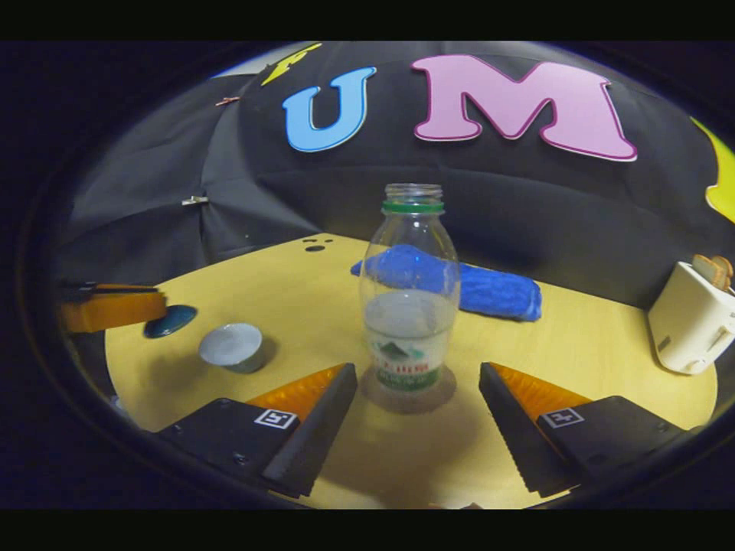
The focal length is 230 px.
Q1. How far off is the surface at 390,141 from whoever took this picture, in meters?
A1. 0.464 m

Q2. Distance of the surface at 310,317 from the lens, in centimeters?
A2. 31.4 cm

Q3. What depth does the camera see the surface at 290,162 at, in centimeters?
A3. 66.5 cm

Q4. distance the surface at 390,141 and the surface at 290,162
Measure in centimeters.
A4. 38.8 cm

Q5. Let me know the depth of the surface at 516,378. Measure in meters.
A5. 0.098 m

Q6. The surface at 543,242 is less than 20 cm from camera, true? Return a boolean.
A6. false

